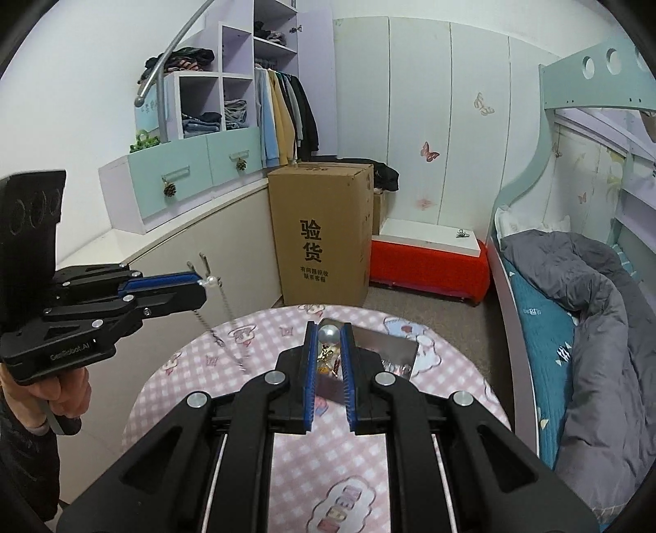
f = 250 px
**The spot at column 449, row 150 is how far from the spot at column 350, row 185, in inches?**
34 inches.

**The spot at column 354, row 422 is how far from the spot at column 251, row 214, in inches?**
45 inches.

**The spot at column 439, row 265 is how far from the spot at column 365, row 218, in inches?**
22 inches.

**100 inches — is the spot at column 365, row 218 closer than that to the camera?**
Yes.

